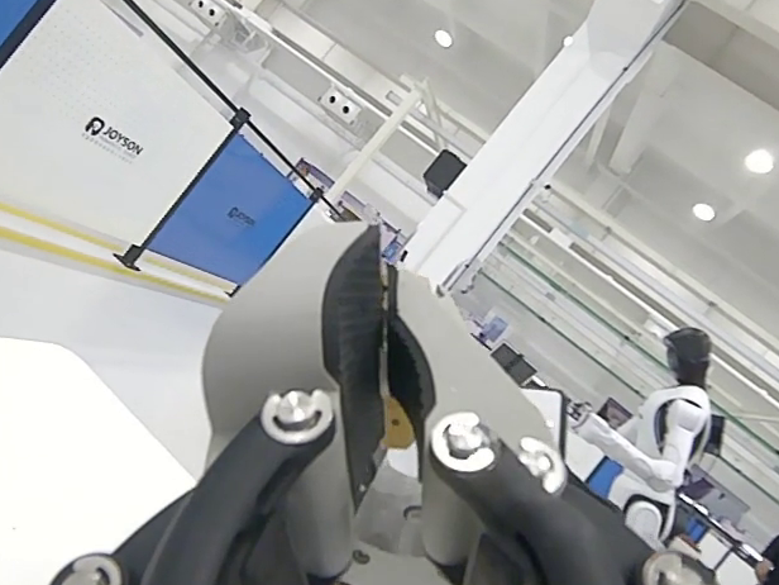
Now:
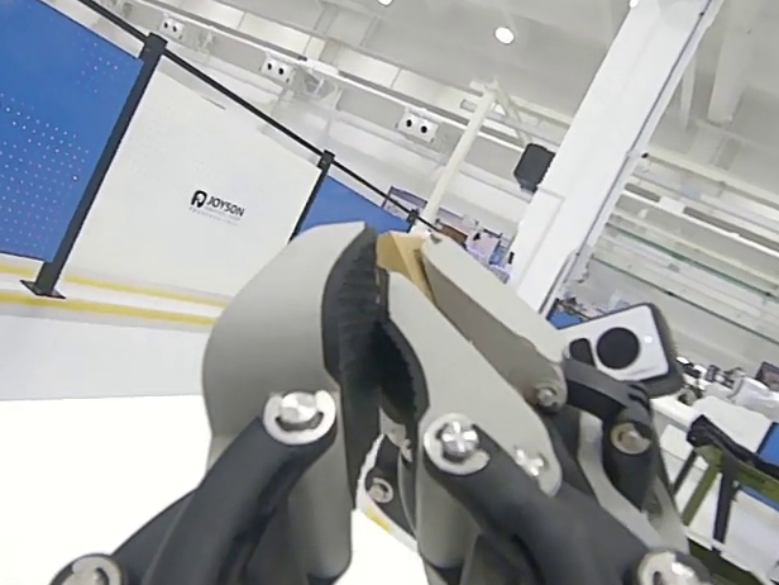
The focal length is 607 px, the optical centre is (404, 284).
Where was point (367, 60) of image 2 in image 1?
[303, 25]
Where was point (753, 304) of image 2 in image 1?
[611, 344]
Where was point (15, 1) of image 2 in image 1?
out of view
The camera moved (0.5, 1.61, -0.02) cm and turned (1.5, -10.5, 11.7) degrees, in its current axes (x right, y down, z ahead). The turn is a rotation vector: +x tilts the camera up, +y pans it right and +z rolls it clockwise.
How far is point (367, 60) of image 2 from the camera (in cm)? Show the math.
Match in image 1: (303, 25)
Lens distortion: small
Without the rotation = (303, 25) rotated by (-1.5, 10.5, -11.7) degrees = (368, 62)
Parallax in y = 62 − 60 = 2 px, too small to triangulate
Depth ≈ 789.0 cm
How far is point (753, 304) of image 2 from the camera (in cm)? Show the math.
Match in image 1: (611, 344)
Lens distortion: small
Without the rotation = (611, 344) rotated by (-1.5, 10.5, -11.7) degrees = (756, 307)
Parallax in x = 756 − 753 = 3 px, too small to triangulate
Depth ≈ 704.3 cm
